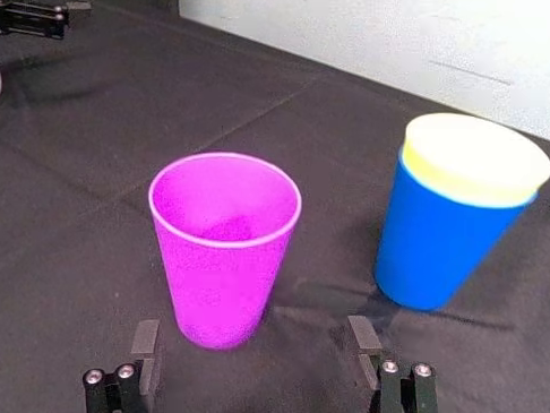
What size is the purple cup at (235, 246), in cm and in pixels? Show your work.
Actual span ≈ 8.9 cm
Opposite edges: (214, 153), (254, 329)
Span in pixels = sqrt((254 - 214)^2 + (329 - 153)^2) = 180 px
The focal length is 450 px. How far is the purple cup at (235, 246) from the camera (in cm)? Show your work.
Distance = focal length * actual span / span in pixels = 450 * 8.9 / 180 = 22.2 cm
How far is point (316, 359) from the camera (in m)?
0.223
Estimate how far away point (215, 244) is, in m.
0.163
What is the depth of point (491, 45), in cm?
62.8
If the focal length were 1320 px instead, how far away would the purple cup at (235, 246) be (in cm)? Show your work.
Distance = focal length * actual span / span in pixels = 1320 * 8.9 / 180 = 65.3 cm
